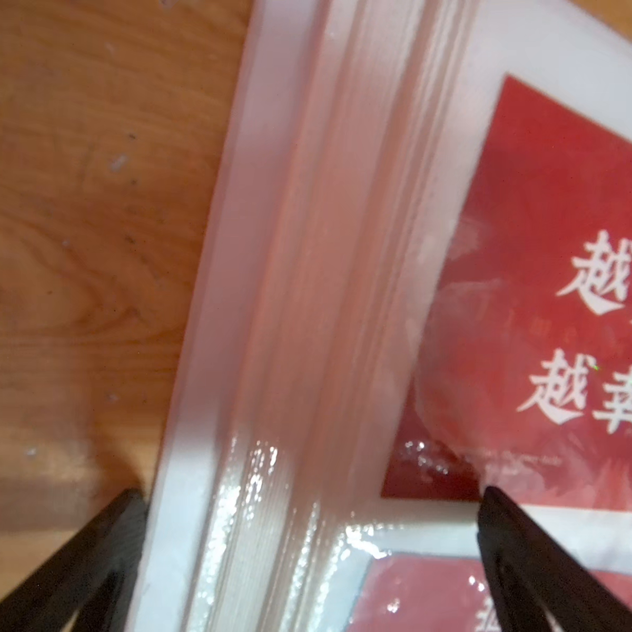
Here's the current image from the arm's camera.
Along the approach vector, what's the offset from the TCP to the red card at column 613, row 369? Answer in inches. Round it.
1
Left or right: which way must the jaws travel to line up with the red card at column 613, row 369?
right
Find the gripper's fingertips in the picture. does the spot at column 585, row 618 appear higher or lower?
lower
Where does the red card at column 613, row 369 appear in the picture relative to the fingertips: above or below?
above
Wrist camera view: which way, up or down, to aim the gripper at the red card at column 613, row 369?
up
